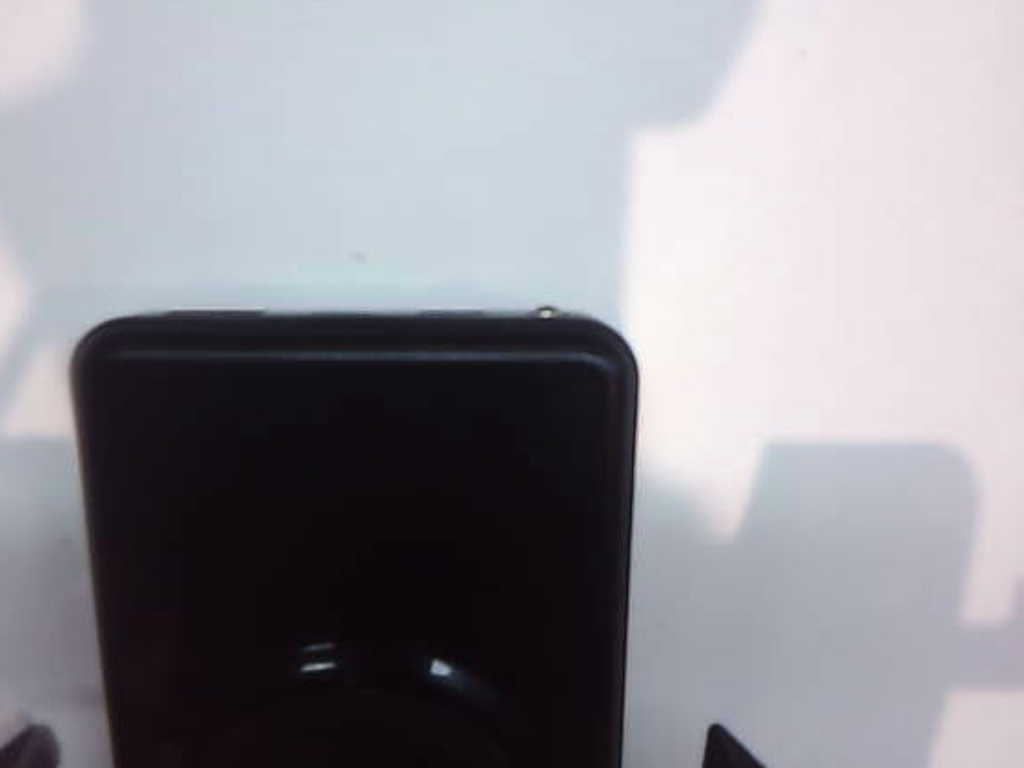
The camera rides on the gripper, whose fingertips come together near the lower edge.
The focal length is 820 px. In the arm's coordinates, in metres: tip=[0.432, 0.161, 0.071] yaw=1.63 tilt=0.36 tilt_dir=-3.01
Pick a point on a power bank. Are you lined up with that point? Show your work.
Power bank: pixel (353, 549)
Where the gripper would land: (387, 691)
Offset right in the image ~ -0.005 m
Offset up in the image ~ 0.018 m
Image right, in the arm's axes = (cos(yaw), sin(yaw)) = (cos(1.63), sin(1.63)) = (-0.059, 0.998)
Image up, in the arm's axes = (-sin(yaw), cos(yaw)) = (-0.998, -0.059)
Move = offset right * image right + offset up * image up = -0.005 * (-0.059, 0.998) + 0.018 * (-0.998, -0.059) = (-0.018, -0.006) m
Goal = tip + move = (0.432, 0.161) + (-0.018, -0.006) = (0.414, 0.155) m
Length of the move = sqrt((-0.018)**2 + (-0.006)**2) = 0.019 m
Lined up (within 0.02 m)? 0.019 < 0.02, so yes
